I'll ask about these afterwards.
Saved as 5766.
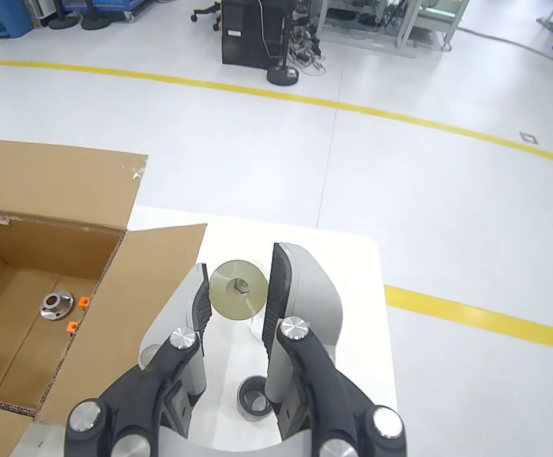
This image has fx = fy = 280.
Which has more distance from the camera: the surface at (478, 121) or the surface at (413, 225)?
Farther: the surface at (478, 121)
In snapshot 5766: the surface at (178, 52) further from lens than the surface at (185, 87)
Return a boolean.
true
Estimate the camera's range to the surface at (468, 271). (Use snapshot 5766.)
The camera is 4.5 feet from the surface at (468, 271).
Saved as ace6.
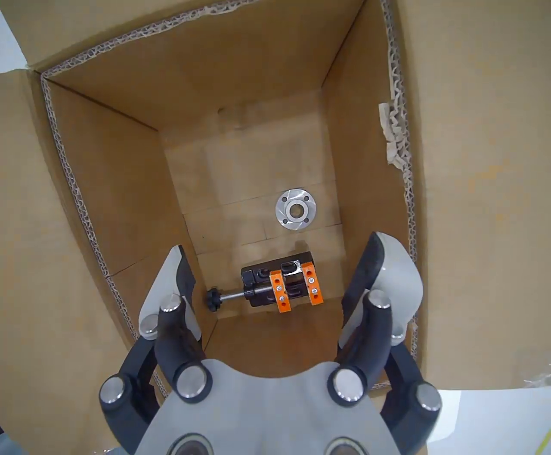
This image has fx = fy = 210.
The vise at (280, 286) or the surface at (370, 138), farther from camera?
The vise at (280, 286) is farther.
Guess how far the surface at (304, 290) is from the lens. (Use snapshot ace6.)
About 0.9 feet.
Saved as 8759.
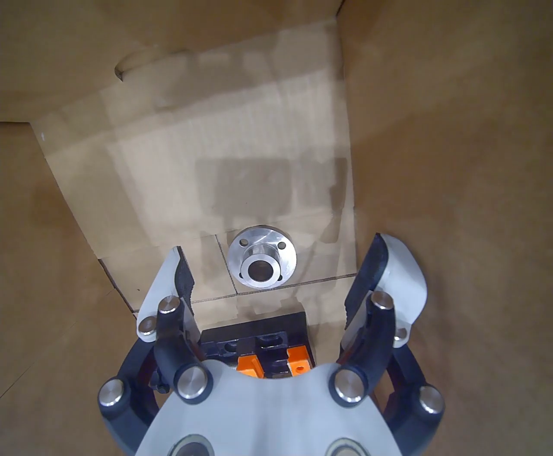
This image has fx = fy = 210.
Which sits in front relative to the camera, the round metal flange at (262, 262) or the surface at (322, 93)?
That would be the surface at (322, 93).
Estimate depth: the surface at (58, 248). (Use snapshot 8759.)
About 0.5 feet.
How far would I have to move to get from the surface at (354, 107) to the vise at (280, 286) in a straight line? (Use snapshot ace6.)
It's about 0.7 feet.
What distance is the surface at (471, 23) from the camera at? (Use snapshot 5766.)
I'd estimate 12.4 feet.
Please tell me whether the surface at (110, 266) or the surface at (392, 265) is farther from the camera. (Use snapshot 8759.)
That would be the surface at (110, 266).
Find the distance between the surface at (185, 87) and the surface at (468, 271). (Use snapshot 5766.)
It comes to 7.0 feet.
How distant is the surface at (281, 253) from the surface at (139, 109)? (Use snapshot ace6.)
roughly 0.8 feet
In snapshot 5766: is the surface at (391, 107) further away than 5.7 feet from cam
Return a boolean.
true
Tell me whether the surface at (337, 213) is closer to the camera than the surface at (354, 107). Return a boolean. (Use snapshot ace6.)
false
